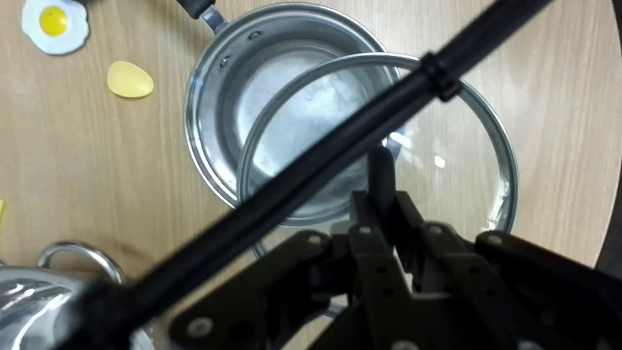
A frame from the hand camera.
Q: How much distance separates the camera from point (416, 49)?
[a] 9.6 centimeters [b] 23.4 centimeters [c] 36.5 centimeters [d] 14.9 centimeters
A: [c]
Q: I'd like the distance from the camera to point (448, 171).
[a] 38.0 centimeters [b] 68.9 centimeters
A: [a]
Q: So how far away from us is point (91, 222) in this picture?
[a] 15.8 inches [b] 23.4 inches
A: [a]
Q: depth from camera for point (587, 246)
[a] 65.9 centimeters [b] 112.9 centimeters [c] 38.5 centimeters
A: [c]
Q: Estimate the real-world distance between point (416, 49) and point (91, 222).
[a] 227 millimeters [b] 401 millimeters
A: [b]
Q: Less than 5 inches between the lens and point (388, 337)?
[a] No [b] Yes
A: [b]
